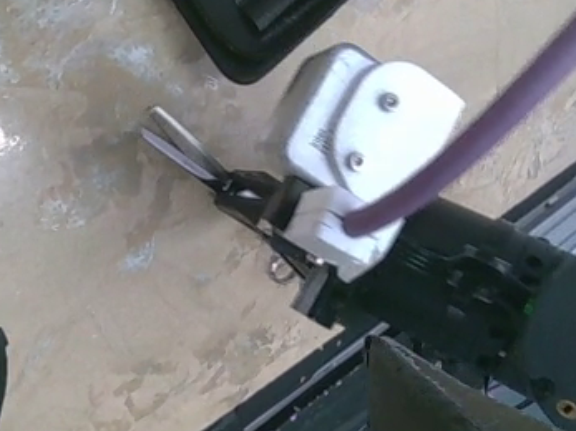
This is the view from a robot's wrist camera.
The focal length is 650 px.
Prompt: farther from camera: the held scissors at 188,145 or the spot at 566,105?
Response: The spot at 566,105

Prompt: The spot at 475,217 — depth in meters?
Response: Around 0.255 metres

Prompt: What is the depth separation between the spot at 40,224 and the spot at 219,232, the farther of the two in meters?
Response: Around 0.080 metres

Prompt: Where along the depth axis is the spot at 359,12, counting from the camera in meters?
Response: Around 0.394 metres

